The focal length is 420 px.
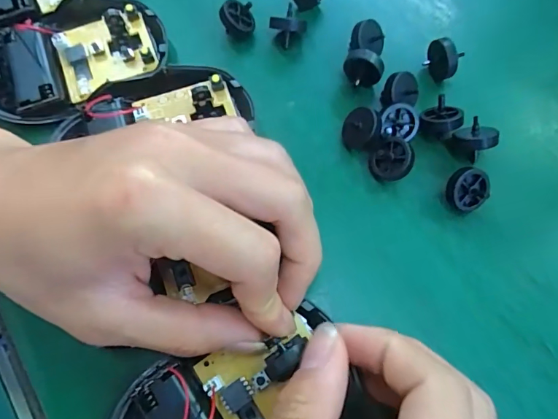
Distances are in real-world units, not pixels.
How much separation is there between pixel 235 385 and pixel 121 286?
6.2cm

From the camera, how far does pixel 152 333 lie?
0.141 meters

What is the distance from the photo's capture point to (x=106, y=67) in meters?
0.217

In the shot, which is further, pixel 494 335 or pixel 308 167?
pixel 308 167

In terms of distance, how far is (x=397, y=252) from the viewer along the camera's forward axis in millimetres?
189

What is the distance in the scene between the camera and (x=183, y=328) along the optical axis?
144mm

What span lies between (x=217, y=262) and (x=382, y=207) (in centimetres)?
9.8

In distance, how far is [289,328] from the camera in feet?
0.516

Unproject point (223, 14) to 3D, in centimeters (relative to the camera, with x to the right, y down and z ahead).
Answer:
(-2.9, -10.1, 21.7)

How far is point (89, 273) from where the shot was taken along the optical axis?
0.125 m

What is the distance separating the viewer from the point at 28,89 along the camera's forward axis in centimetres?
20.2

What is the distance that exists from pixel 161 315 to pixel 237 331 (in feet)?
0.092

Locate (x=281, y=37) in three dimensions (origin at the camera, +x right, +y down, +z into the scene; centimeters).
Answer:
(0.2, -9.4, 22.8)

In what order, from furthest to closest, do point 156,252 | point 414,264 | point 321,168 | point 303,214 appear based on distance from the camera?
1. point 321,168
2. point 414,264
3. point 303,214
4. point 156,252

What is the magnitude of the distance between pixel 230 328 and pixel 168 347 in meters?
0.022

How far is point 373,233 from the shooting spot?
19.2 centimetres

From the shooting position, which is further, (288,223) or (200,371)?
(200,371)

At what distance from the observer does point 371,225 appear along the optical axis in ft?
0.632

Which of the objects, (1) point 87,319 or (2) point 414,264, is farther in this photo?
(2) point 414,264

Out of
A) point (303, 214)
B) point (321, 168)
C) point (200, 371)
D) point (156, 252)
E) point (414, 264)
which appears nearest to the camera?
point (156, 252)

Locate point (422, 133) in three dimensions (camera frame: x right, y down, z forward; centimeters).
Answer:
(7.1, -3.8, 20.7)

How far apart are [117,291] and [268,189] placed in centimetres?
5.9

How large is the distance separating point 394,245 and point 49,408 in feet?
0.535
